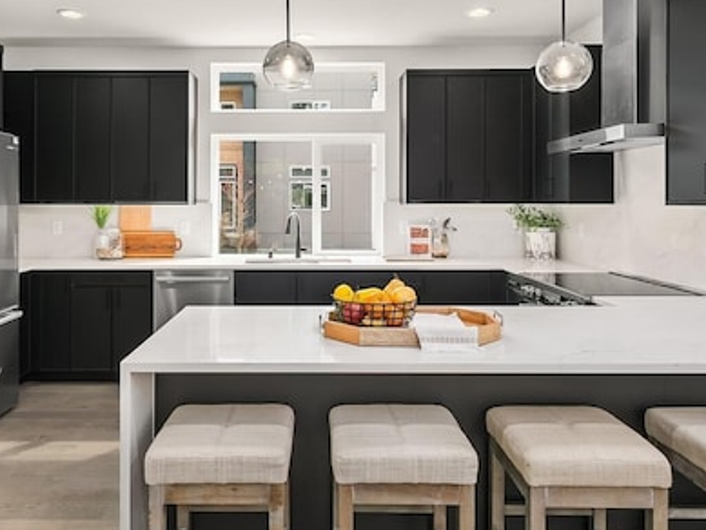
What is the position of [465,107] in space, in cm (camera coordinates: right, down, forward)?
(82, -115, 544)

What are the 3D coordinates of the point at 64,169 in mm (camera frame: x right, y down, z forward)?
(-2165, -715, 5508)

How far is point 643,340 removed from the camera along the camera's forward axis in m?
2.44

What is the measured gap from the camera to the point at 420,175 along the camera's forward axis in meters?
5.48

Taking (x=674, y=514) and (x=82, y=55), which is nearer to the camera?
(x=674, y=514)

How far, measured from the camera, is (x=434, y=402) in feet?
8.10

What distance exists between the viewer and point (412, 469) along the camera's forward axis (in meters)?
1.97

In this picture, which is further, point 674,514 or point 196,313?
point 196,313

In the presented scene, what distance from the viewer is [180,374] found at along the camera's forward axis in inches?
97.8

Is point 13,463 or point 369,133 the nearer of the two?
point 13,463

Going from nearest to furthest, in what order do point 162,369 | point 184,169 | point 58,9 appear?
point 162,369 → point 58,9 → point 184,169

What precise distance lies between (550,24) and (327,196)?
7.03 feet

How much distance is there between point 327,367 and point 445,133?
3.68 metres

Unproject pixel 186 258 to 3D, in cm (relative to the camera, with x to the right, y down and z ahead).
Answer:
(-132, -5, 587)

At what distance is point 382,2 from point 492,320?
2.76 meters

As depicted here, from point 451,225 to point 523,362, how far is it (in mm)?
3929

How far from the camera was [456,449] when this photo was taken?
1997mm

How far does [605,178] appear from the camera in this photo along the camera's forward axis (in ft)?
16.2

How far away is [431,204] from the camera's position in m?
5.62

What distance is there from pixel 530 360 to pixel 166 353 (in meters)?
1.05

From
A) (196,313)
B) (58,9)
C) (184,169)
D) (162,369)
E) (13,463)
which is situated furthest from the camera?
(184,169)

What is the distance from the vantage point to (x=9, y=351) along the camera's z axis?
453 centimetres

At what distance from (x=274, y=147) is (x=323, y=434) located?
393cm
